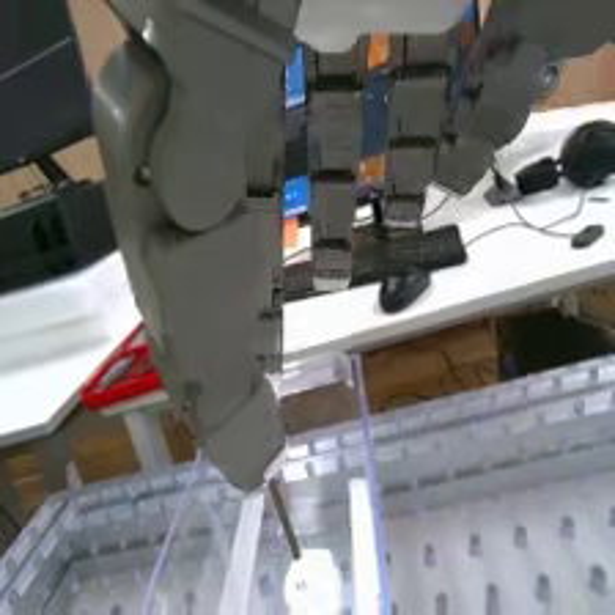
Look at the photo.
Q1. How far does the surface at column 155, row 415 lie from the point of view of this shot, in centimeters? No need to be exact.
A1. 69 cm

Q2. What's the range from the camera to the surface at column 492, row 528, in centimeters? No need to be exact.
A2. 23 cm

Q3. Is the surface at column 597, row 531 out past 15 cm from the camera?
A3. yes

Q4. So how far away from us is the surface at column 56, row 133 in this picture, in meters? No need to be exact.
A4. 0.94 m

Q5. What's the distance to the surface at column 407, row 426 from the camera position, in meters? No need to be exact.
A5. 0.30 m

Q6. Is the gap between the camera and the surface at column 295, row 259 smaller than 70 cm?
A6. no

